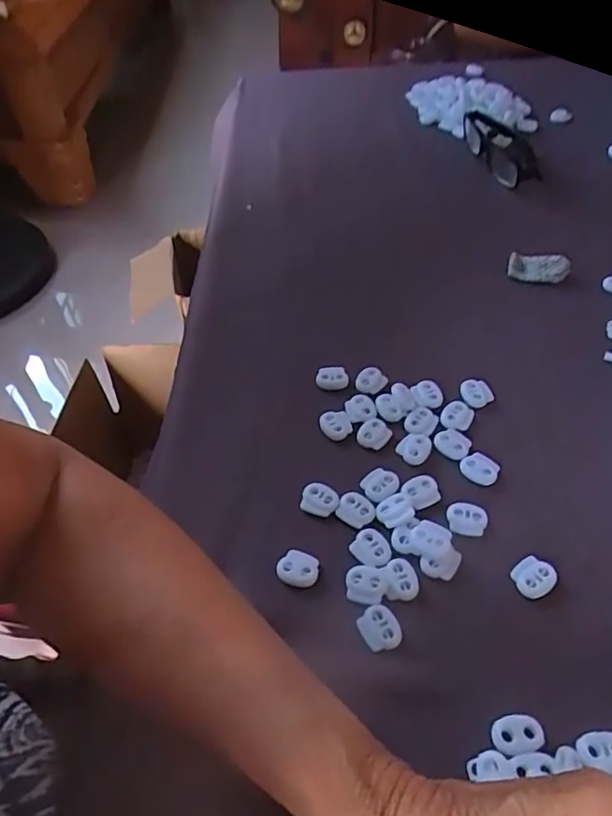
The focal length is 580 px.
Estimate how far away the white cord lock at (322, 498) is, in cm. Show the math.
Edge pixels: (301, 493), (338, 505)
Physical span ≈ 2.3 cm
Span in the image = √((338 - 301)² + (505 - 493)²) = 39 px
Depth = focal length · physical span / span in the image = 580 · 2.3 / 39 = 34.2 cm
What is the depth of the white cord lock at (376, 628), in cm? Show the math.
Edge pixels: (367, 607), (393, 649)
Physical span ≈ 2.5 cm
Span in the image = √((393 - 367)² + (649 - 607)²) = 49 px
Depth = focal length · physical span / span in the image = 580 · 2.5 / 49 = 29.6 cm
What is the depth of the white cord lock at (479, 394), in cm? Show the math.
Edge pixels: (460, 394), (493, 394)
Physical span ≈ 2.2 cm
Span in the image = 493 - 460 = 33 px
Depth = focal length · physical span / span in the image = 580 · 2.2 / 33 = 38.7 cm
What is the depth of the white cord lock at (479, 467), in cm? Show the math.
Edge pixels: (461, 459), (496, 481)
Physical span ≈ 2.5 cm
Span in the image = √((496 - 461)² + (481 - 459)²) = 41 px
Depth = focal length · physical span / span in the image = 580 · 2.5 / 41 = 35.4 cm
